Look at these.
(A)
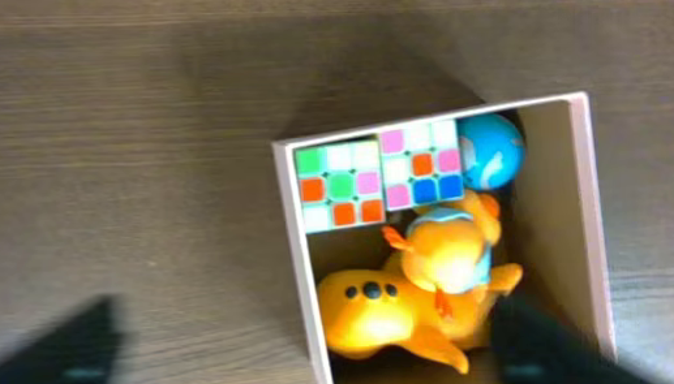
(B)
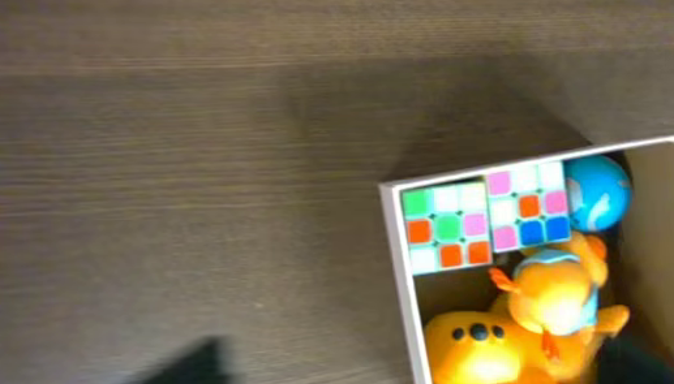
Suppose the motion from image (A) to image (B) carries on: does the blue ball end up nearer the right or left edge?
right
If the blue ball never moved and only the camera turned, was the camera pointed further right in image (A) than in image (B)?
yes
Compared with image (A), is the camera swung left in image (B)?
yes
